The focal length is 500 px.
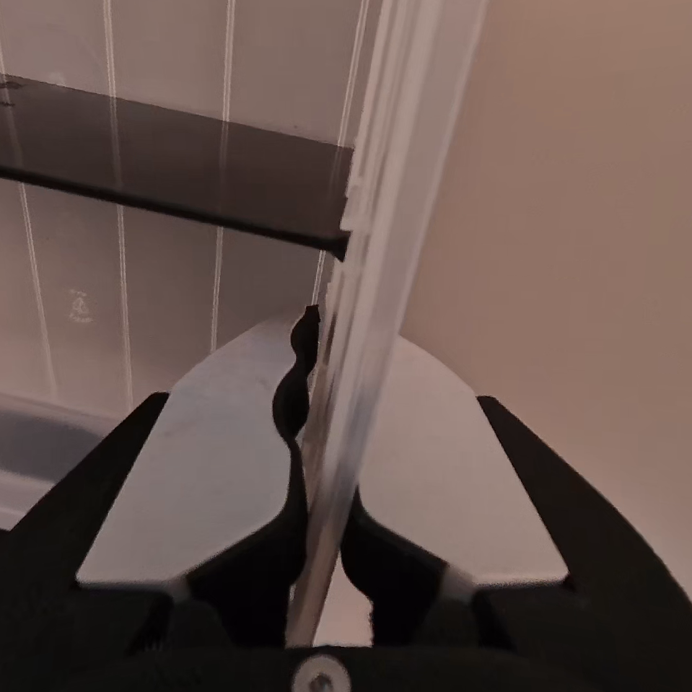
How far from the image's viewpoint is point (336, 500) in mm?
84

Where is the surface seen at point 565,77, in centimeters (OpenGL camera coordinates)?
(5.6, 7.0, -13.0)

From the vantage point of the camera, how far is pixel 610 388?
0.573ft

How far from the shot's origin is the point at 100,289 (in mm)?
178

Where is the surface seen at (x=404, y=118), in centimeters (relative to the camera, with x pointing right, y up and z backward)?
(0.7, 2.6, -5.7)

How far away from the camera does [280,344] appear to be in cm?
11.0

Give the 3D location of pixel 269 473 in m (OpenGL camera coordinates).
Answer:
(-0.012, -0.020, -0.079)

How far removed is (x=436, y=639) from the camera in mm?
58

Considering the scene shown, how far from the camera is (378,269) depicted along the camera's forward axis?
66mm

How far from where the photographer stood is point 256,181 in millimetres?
110

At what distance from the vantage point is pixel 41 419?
0.686 ft

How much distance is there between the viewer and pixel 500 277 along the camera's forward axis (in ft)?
0.524
